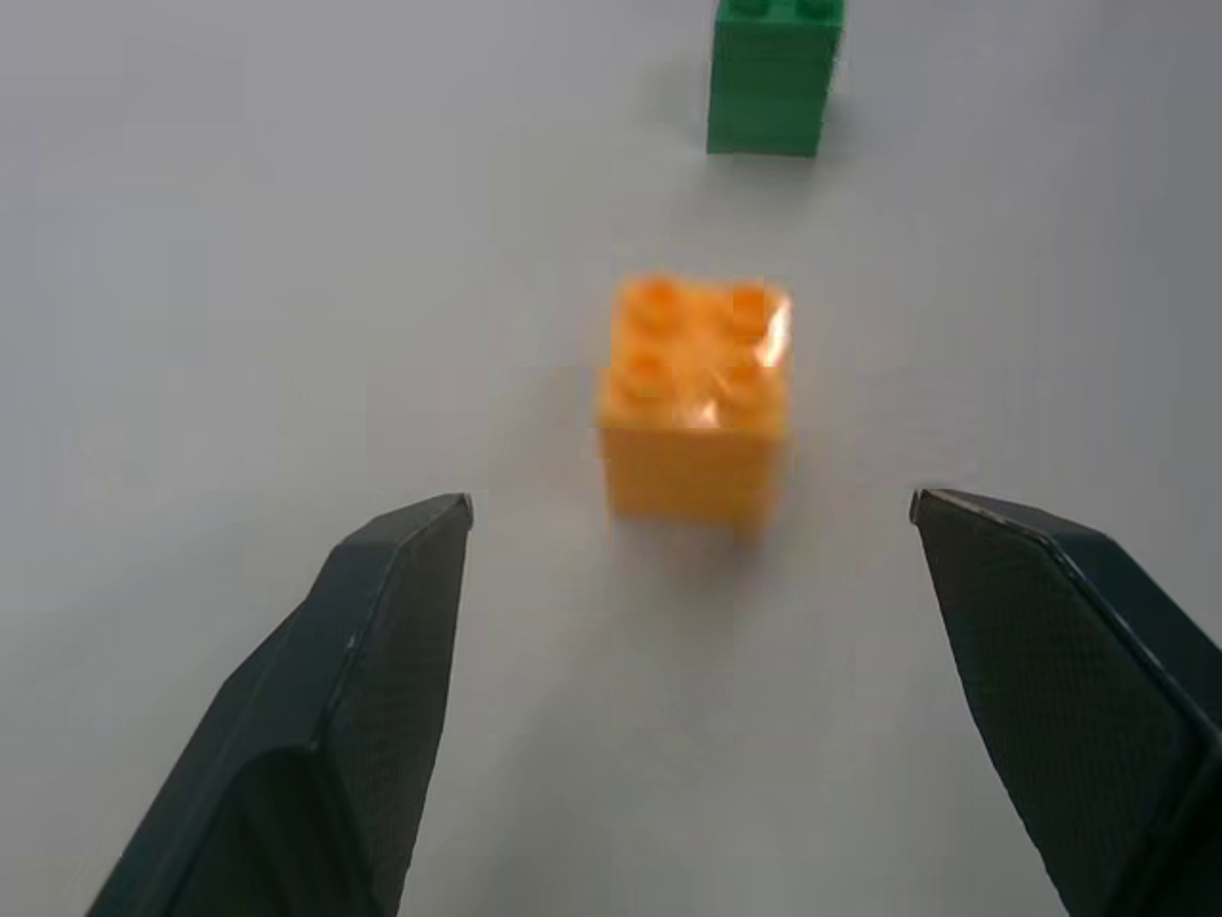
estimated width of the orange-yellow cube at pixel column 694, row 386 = 3 centimeters
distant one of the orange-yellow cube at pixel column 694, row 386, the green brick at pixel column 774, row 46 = the green brick
